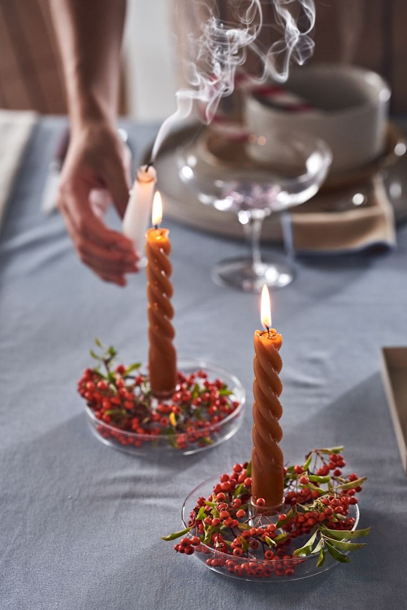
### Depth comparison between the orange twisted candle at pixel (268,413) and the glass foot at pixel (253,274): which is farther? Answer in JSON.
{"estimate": "glass foot"}

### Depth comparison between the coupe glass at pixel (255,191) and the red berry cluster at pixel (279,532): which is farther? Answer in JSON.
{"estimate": "coupe glass"}

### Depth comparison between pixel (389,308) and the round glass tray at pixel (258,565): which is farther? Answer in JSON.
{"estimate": "pixel (389,308)"}

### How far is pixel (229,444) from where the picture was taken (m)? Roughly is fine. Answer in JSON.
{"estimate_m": 0.82}

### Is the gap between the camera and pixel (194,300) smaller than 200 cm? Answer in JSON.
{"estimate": true}

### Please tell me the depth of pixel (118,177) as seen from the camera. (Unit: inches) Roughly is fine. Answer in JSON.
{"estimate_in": 38}

